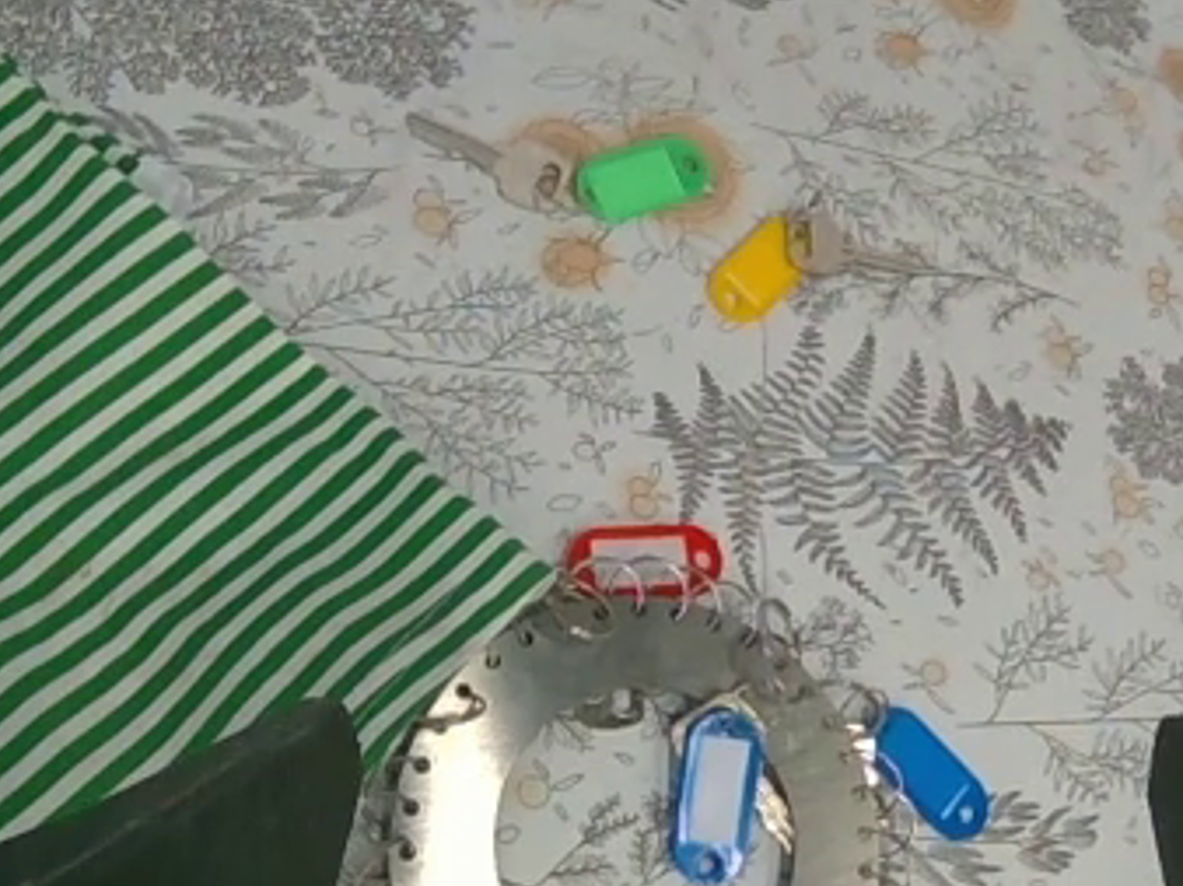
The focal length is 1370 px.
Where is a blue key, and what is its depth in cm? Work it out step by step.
Position in the image: (918, 761)
Edges: (882, 726), (978, 828)
Size in the image = √((978 − 882)² + (828 − 726)²) = 140 px
Physical size ≈ 4.4 cm
Depth = focal length × physical size ÷ size in the image = 1370 × 4.4 ÷ 140 = 43.1 cm
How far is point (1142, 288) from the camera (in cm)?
52.7
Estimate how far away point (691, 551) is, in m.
0.411
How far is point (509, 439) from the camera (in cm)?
40.3
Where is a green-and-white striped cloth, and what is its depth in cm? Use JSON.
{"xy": [15, 509], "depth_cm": 33.4}
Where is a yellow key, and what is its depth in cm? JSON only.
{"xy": [747, 288], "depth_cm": 45.2}
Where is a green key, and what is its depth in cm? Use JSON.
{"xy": [628, 183], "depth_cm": 44.5}
